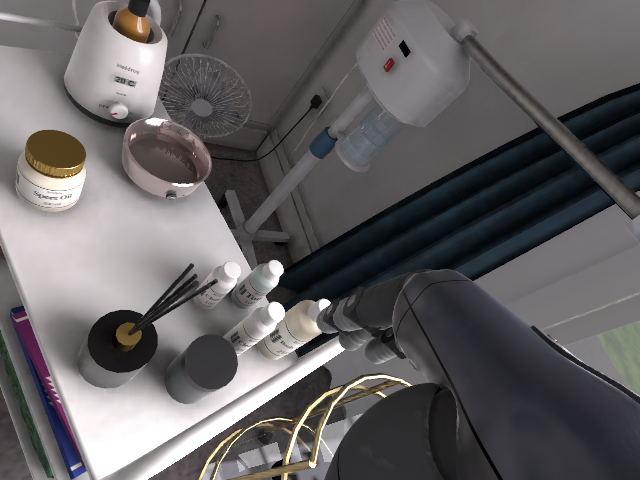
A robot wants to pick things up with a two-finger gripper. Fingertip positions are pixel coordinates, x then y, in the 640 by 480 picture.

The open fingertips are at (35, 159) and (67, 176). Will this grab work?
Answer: No

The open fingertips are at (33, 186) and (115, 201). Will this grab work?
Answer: No

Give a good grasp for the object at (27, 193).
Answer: [[9, 156], [93, 176]]

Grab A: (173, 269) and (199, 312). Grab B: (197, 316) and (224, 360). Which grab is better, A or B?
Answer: A

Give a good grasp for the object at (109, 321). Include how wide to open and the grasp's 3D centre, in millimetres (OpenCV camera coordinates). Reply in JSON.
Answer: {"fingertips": [[154, 296], [193, 272]], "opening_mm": 46, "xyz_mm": [-136, 41, 370]}

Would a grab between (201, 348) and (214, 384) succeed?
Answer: No

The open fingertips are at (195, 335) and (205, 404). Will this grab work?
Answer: Yes

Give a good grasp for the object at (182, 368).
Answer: [[193, 334], [209, 406]]

